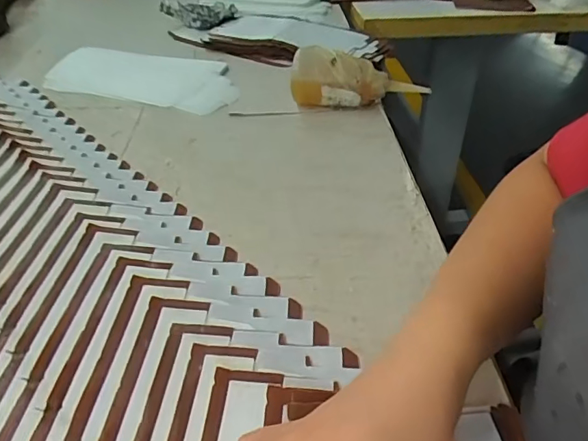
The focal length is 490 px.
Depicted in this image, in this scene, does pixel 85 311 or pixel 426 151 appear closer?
pixel 85 311

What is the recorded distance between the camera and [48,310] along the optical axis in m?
0.352

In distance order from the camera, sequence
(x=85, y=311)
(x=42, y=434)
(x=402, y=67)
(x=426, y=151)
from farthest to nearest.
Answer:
(x=426, y=151) → (x=402, y=67) → (x=85, y=311) → (x=42, y=434)

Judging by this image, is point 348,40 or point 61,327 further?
point 348,40

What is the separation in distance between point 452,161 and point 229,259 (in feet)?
3.809

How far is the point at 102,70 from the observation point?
0.677 metres

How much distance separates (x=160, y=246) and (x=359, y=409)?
9.46 inches

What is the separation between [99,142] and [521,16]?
752 millimetres

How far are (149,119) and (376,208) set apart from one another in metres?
0.308

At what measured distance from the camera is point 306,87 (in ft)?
1.992

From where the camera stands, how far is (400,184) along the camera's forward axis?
0.464 metres

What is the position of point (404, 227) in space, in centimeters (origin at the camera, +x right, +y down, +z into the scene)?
(9.5, 0.6, 41.6)

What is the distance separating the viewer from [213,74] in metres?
0.674

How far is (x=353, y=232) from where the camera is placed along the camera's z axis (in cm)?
41.6

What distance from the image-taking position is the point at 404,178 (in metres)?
0.471

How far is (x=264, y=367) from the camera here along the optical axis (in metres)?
0.309

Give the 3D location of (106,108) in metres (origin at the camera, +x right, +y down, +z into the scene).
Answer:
(-0.225, -0.135, 0.608)

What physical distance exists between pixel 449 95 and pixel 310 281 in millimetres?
985

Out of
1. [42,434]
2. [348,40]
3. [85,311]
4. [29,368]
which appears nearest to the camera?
[42,434]

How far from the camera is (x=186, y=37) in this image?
81.9 cm

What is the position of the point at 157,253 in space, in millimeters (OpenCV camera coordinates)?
(-107, 26, 396)

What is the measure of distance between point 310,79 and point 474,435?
448 millimetres
